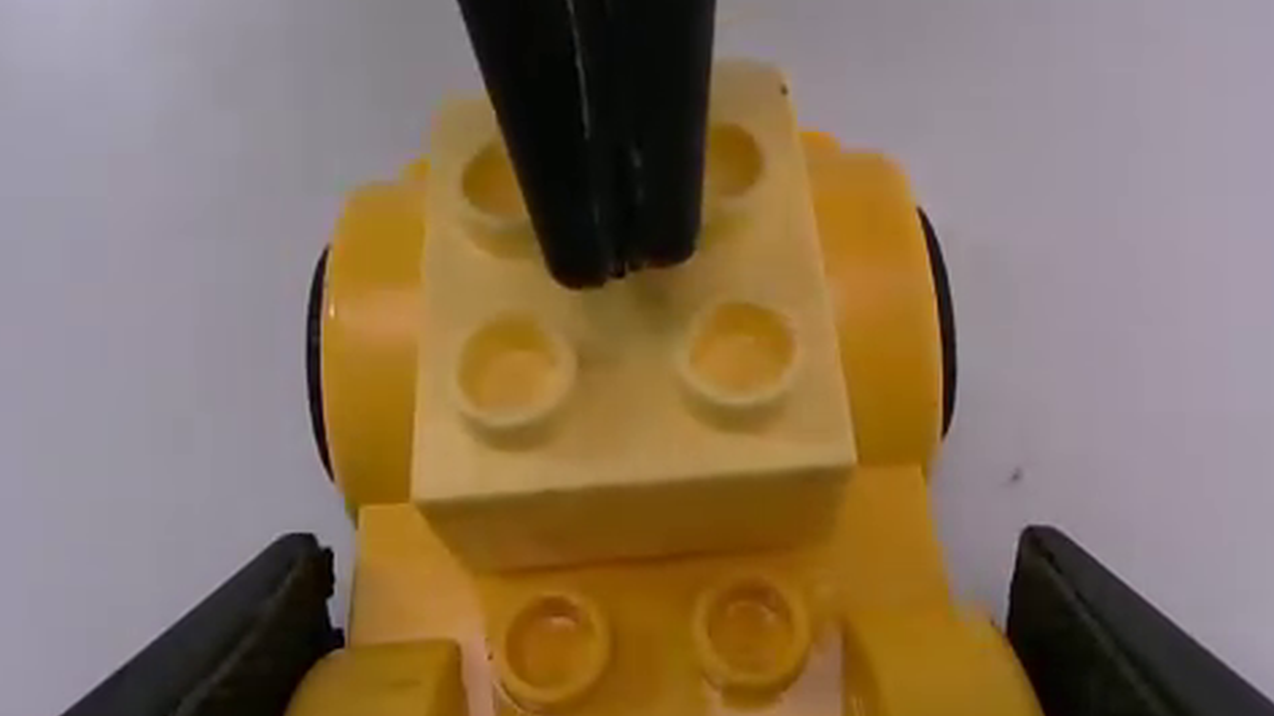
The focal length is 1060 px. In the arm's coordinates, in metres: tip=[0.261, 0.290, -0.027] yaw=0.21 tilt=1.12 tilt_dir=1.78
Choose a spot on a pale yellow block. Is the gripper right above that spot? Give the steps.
Pale yellow block: at (618, 437)
Spot straight below the gripper: (678, 595)
Gap right in the image ≈ -0.004 m
Gap up in the image ≈ 0.002 m
Image right, in the arm's axes = (cos(yaw), sin(yaw)) = (cos(0.21), sin(0.21)) = (0.978, 0.208)
Image up, in the arm's axes = (-sin(yaw), cos(yaw)) = (-0.208, 0.978)
Move = gap right × image right + gap up × image up = -0.004 × (0.978, 0.208) + 0.002 × (-0.208, 0.978) = (-0.004, 0.001) m
Target = tip + move = (0.261, 0.290) + (-0.004, 0.001) = (0.257, 0.291) m
Distance to move = √((-0.004)² + 0.001²) = 0.004 m
Lined up (within 0.02 m)? 0.004 < 0.02, so yes
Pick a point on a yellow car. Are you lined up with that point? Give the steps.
Yellow car: at (900, 561)
Spot straight below the gripper: (678, 595)
Gap right in the image ≈ 0.018 m
Gap up in the image ≈ -0.001 m
Image right, in the arm's axes = (cos(yaw), sin(yaw)) = (cos(0.21), sin(0.21)) = (0.978, 0.208)
Image up, in the arm's axes = (-sin(yaw), cos(yaw)) = (-0.208, 0.978)
Move = gap right × image right + gap up × image up = 0.018 × (0.978, 0.208) + (-0.001) × (-0.208, 0.978) = (0.018, 0.003) m
Target = tip + move = (0.261, 0.290) + (0.018, 0.003) = (0.279, 0.293) m
Distance to move = √(0.018² + 0.003²) = 0.018 m
Lined up (within 0.02 m)? 0.018 < 0.02, so yes
